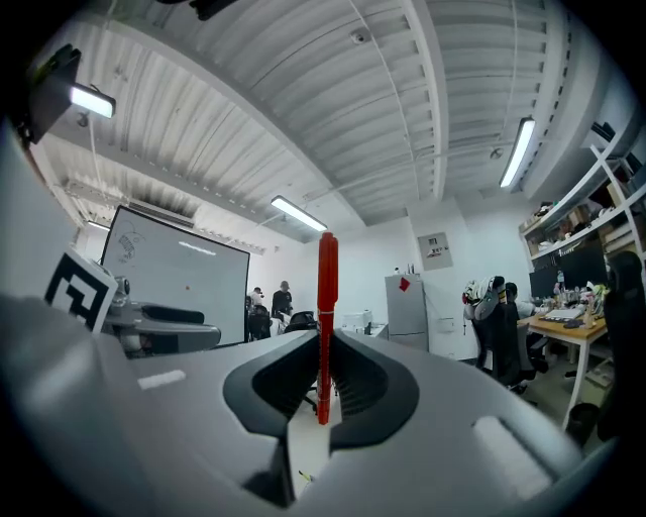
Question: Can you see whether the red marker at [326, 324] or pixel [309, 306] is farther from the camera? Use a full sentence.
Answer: Looking at the red marker at [326, 324] and pixel [309, 306], the one further back is pixel [309, 306].

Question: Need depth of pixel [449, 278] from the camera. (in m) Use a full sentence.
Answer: Looking through the camera, pixel [449, 278] is about 1.939m away.

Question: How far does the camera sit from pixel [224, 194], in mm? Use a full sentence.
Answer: In camera coordinates, pixel [224, 194] has a depth of 2160mm.

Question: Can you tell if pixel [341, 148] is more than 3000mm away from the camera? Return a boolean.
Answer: false

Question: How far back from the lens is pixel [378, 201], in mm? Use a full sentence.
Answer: The depth of pixel [378, 201] is 2596mm.

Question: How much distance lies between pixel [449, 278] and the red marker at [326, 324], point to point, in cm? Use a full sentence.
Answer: Taking depth into account, pixel [449, 278] and the red marker at [326, 324] are 264.0cm apart.

